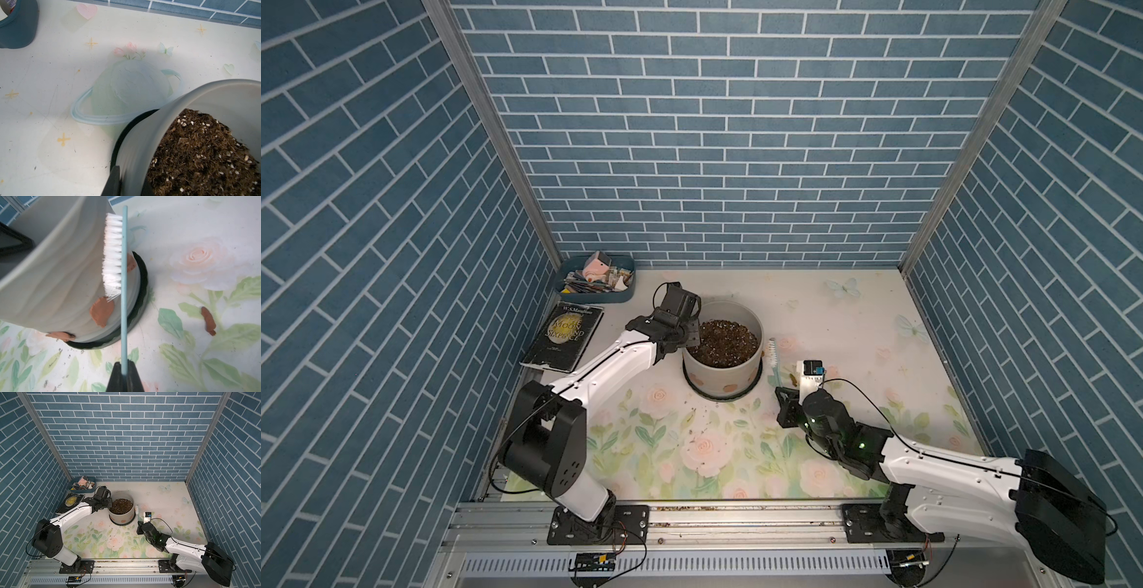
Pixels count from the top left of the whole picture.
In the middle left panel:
Q: the depth at the brush at <112, 254>?
a: 97 mm
b: 49 mm
A: a: 97 mm
Q: What's the camera depth reading for the dried mud at <101, 311>?
a: 162 mm
b: 268 mm
A: a: 162 mm
Q: Given 70 mm, is the spot at pixel <225, 331> nearer the camera than that?
a: No
b: Yes
A: a: No
Q: The spot at pixel <2, 389> — depth?
a: 74 mm
b: 113 mm
c: 174 mm
d: 267 mm
A: d: 267 mm
